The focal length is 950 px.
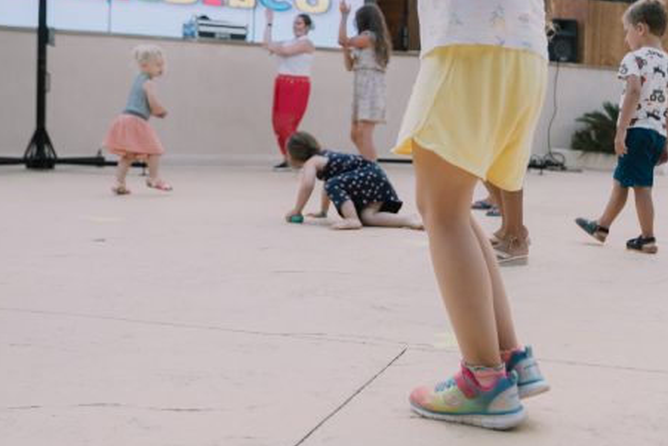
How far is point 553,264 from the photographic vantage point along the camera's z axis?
12.4 feet

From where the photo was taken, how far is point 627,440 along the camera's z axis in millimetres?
1664

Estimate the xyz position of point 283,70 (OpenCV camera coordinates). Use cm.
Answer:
(-48, -146, 899)

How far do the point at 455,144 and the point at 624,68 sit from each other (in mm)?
2833

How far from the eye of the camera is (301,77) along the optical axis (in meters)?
9.00

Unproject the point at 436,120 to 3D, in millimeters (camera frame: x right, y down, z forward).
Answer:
(190, -189, 1736)

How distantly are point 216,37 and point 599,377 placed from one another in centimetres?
868

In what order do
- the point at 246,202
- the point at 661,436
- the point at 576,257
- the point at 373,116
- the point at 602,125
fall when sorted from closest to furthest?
1. the point at 661,436
2. the point at 576,257
3. the point at 246,202
4. the point at 373,116
5. the point at 602,125

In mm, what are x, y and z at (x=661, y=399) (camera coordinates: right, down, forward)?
(663, 356, 1915)

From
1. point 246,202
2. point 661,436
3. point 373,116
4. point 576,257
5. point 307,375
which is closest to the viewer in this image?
point 661,436

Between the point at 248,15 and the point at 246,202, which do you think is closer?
the point at 246,202

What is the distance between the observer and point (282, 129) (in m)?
9.04

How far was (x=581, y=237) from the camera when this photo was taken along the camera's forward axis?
15.4 feet

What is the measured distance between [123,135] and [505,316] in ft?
17.2

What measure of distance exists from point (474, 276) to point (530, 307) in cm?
117

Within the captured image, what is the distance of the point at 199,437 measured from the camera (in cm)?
165

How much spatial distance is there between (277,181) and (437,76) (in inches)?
242

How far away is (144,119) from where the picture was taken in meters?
6.96

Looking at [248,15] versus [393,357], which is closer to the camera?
[393,357]

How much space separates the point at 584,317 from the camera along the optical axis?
8.91 feet

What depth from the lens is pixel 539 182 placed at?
849 cm

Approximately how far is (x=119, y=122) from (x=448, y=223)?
5455 millimetres

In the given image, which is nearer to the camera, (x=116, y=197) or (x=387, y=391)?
(x=387, y=391)
